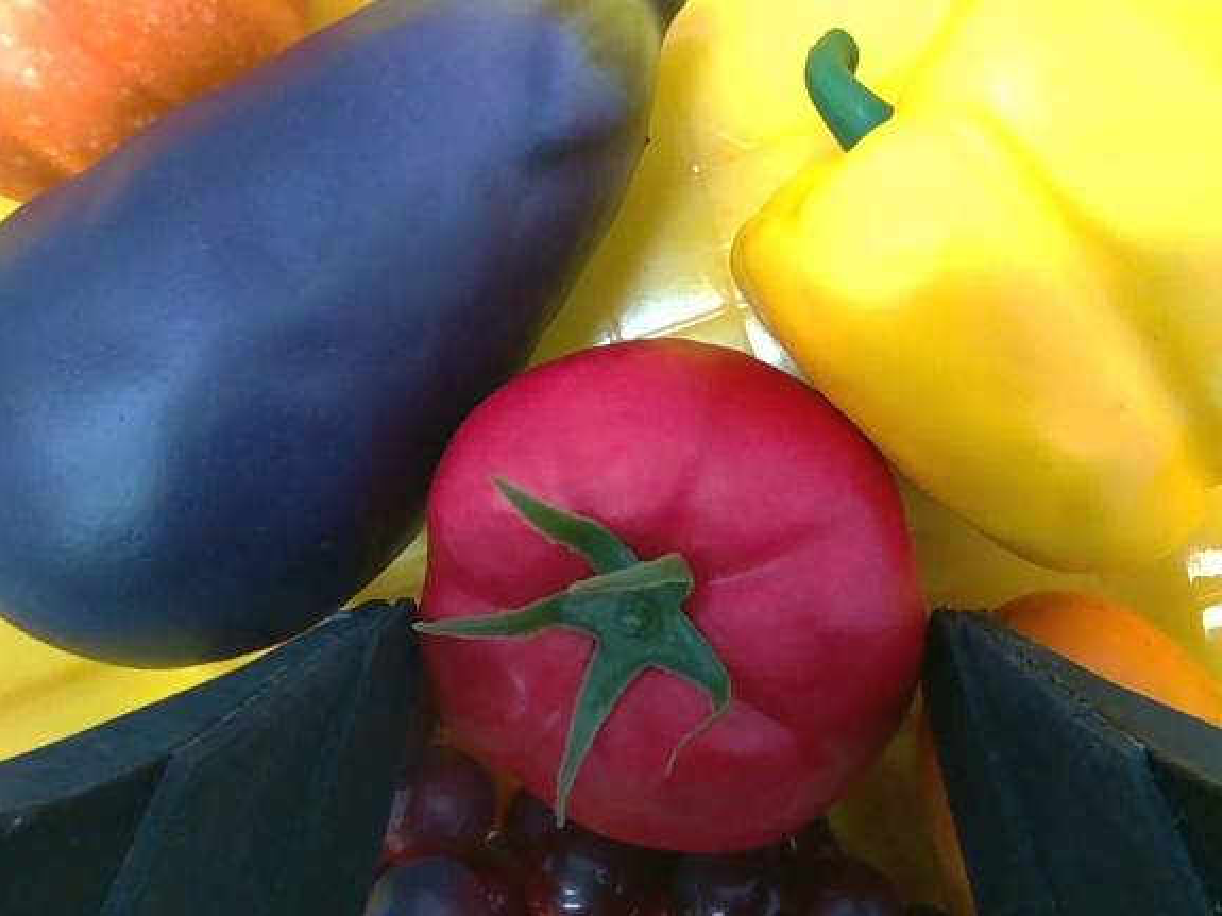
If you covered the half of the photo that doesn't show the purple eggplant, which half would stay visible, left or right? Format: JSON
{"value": "left"}

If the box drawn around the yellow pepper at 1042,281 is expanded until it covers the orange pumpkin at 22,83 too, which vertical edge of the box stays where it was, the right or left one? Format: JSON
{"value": "right"}

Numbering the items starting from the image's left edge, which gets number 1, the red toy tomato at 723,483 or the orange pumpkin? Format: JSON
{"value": "the orange pumpkin"}

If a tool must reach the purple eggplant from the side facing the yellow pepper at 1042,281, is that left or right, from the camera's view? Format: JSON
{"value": "right"}

